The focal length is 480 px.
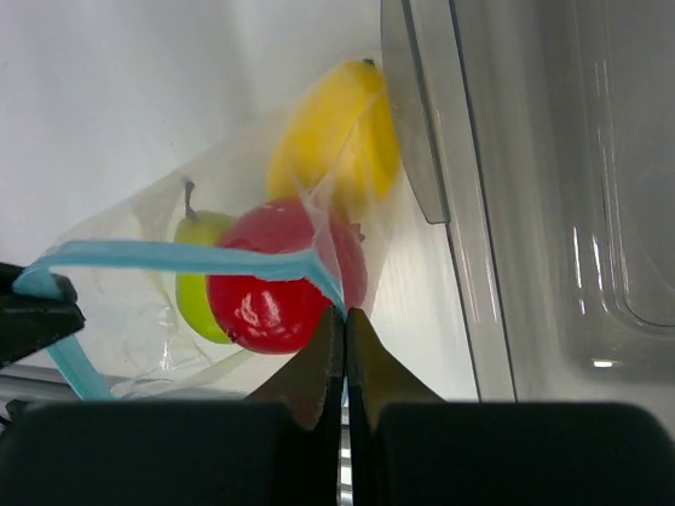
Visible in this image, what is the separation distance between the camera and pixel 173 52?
0.321 m

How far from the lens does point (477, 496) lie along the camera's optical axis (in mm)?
30

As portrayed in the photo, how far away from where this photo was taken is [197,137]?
33.7cm

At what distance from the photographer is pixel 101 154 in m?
0.381

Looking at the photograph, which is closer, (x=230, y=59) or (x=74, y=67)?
(x=230, y=59)

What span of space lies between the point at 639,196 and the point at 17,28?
44.8 cm

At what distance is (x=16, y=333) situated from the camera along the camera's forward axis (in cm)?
16.4

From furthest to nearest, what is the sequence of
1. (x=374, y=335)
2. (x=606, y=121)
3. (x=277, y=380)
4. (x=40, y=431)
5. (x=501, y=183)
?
(x=501, y=183) > (x=606, y=121) > (x=374, y=335) > (x=277, y=380) > (x=40, y=431)

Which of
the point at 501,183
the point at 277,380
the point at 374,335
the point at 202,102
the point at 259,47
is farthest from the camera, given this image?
the point at 202,102

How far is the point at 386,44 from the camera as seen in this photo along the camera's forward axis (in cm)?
17.6

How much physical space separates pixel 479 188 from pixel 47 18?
352mm

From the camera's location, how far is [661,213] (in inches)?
9.27

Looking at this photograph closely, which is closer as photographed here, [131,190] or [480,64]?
[480,64]

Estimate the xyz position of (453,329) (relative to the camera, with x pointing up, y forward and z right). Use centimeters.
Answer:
(-5.0, 30.8, 7.6)

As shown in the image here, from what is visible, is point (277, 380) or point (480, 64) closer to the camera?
point (277, 380)

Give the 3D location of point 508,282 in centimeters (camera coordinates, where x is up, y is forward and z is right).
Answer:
(-1.8, 28.1, 10.3)

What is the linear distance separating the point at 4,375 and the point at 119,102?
42.1 centimetres

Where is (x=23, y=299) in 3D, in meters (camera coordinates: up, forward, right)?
(-0.016, 0.164, -0.107)

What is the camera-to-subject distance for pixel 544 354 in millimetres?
288

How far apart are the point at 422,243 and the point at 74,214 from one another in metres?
0.312

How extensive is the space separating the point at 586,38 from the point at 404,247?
0.488ft

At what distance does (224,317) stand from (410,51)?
0.136 m

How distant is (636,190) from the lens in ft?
0.775
